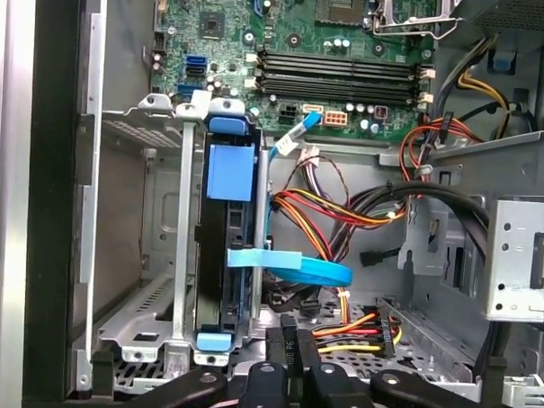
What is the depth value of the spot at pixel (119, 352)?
6.6 inches.
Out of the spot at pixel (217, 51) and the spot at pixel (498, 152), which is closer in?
The spot at pixel (498, 152).
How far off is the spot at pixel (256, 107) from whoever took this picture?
12.1 inches.
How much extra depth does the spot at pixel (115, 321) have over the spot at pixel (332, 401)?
4.1 inches.
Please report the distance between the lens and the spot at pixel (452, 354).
8.4 inches.
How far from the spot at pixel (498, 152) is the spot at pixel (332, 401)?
7.9 inches.
